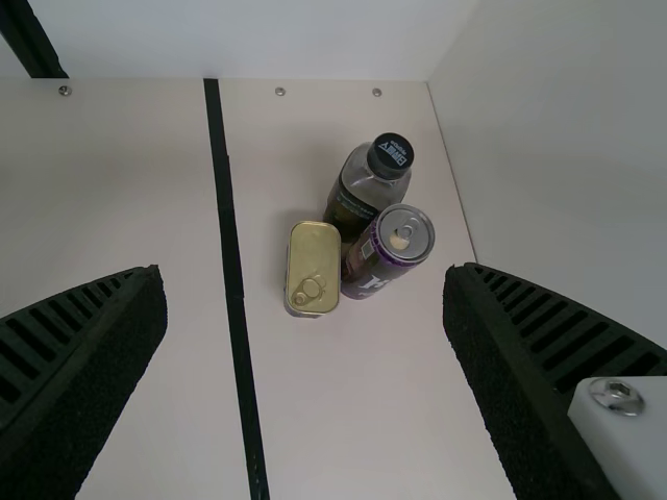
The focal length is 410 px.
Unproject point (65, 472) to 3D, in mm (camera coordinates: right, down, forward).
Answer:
(-46, 38, 69)

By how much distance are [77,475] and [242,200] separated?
17.08 inches

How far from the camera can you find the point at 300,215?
1.646ft

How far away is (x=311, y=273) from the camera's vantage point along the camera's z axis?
43.3 centimetres

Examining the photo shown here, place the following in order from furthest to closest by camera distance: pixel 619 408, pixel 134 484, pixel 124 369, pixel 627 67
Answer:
pixel 134 484, pixel 627 67, pixel 124 369, pixel 619 408

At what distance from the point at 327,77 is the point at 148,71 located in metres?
0.233

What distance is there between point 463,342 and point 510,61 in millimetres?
452

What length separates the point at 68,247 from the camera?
16.84 inches

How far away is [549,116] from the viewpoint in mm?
408

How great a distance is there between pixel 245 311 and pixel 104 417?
37.3 cm

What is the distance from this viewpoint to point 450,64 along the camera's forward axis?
1.830ft

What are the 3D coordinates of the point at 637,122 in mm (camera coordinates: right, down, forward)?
(244, -102, 326)

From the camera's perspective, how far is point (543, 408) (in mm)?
65

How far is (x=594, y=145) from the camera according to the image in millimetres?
365

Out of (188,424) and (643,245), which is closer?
(643,245)

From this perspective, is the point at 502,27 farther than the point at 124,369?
Yes

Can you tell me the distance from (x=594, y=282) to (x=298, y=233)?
292 mm

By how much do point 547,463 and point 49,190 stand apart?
1.708 feet

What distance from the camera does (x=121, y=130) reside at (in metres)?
0.482

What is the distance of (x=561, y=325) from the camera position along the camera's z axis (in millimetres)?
81

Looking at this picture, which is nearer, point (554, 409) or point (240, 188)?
point (554, 409)

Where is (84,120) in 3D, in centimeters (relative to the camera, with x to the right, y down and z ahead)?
(-29.3, -15.2, 47.6)

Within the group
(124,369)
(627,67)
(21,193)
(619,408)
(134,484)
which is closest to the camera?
(619,408)
